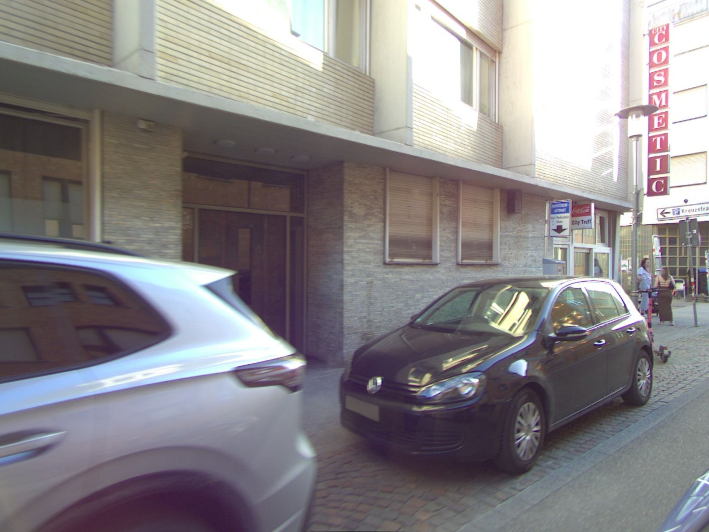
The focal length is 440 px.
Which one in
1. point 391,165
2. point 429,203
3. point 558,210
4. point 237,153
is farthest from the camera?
point 558,210

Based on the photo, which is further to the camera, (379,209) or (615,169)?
(615,169)

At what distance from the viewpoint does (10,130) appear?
4469 mm

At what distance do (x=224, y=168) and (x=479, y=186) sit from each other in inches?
200

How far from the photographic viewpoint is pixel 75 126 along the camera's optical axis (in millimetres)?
4875

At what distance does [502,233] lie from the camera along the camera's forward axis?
9.11 metres

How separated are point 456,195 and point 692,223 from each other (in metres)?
20.8

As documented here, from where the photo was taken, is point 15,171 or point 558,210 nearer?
point 15,171

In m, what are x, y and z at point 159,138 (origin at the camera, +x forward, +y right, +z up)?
(5.01, -2.22, 1.40)

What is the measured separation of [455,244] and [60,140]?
6220 mm

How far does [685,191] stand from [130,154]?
2508cm

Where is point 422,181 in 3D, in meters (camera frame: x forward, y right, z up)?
(7.85, 1.23, 1.46)

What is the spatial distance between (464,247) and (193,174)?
570cm

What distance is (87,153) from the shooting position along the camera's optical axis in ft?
15.6

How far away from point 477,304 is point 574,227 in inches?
304

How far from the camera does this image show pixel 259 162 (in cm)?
674

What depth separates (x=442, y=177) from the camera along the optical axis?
8022mm

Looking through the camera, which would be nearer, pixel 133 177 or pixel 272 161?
pixel 133 177

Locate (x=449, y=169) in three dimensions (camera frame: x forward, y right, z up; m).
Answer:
(7.61, 1.66, 1.62)

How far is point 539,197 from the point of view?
984 cm

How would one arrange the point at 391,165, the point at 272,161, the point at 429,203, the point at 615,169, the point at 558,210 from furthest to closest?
1. the point at 615,169
2. the point at 558,210
3. the point at 429,203
4. the point at 391,165
5. the point at 272,161

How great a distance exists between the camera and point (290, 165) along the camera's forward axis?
23.0 ft

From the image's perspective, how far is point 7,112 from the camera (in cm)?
439
